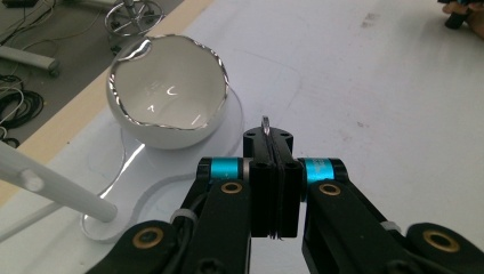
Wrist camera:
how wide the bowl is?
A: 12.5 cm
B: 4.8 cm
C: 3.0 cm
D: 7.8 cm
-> A
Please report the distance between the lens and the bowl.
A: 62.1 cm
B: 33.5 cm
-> B
